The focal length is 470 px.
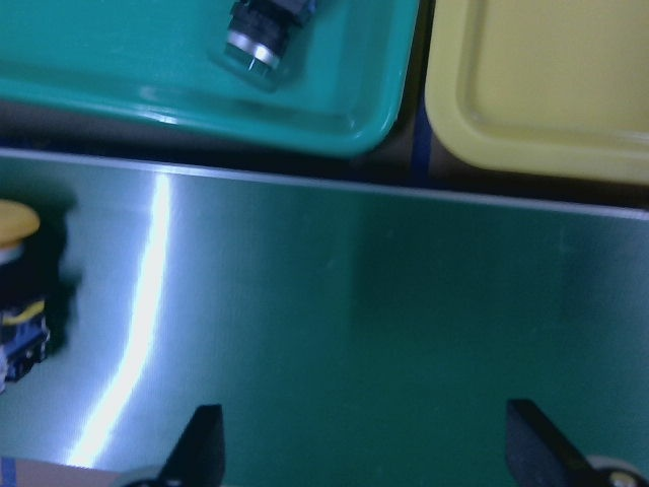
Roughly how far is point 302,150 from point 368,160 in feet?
0.134

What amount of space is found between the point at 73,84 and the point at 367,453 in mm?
235

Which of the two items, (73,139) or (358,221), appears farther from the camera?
(73,139)

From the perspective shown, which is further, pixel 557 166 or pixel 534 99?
pixel 534 99

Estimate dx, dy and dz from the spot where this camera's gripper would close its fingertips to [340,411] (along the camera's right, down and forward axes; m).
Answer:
(-0.006, 0.019, 0.056)

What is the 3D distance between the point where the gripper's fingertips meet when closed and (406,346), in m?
0.054

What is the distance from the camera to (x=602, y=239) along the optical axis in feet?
0.630

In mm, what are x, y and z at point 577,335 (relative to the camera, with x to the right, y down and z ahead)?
(107, 39, 201)

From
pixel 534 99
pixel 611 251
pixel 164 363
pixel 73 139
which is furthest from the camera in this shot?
pixel 73 139

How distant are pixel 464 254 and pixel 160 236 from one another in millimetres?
131

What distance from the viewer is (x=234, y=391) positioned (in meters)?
0.218

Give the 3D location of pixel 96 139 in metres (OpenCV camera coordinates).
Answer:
(-0.129, -0.059, 0.265)

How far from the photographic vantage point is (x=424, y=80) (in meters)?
0.245

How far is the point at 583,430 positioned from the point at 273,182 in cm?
17.5

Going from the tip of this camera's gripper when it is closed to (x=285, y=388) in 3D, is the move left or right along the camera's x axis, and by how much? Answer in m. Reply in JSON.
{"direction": "left", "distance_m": 0.031}

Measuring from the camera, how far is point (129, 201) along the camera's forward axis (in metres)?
0.204

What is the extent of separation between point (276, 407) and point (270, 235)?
0.081m

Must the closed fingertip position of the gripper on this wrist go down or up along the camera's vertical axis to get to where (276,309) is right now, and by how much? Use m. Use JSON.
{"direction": "up", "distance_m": 0.028}

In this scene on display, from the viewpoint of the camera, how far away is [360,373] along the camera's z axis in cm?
21.2

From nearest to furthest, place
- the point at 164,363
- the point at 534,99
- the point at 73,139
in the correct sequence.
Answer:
the point at 164,363, the point at 534,99, the point at 73,139

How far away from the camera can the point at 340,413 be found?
0.216 metres

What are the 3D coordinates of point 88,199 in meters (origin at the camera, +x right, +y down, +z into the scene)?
(-0.103, -0.019, 0.205)

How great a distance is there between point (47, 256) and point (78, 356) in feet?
0.161

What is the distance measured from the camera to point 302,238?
20.1 cm

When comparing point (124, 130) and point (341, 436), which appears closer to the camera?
point (341, 436)

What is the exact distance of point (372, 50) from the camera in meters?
0.237

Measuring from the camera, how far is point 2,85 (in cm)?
23.6
